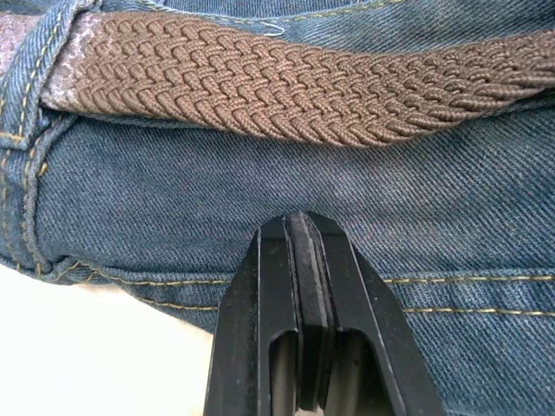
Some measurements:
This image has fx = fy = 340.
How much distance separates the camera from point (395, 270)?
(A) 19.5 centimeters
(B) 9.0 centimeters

(B)

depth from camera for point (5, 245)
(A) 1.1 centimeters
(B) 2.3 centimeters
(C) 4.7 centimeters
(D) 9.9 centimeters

(D)

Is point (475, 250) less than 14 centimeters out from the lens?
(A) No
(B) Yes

(B)

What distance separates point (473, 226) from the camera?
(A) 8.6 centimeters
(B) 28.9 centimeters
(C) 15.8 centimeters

(A)

